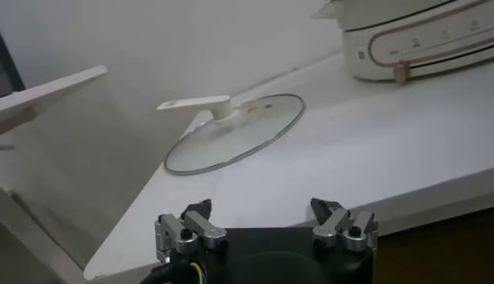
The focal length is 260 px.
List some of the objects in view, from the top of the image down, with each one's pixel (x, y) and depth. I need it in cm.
white electric cooker: [401, 40]; 33.2 cm
white shelf: [14, 105]; 40.8 cm
glass pot lid: [233, 134]; 46.3 cm
white shelf: [418, 152]; 23.3 cm

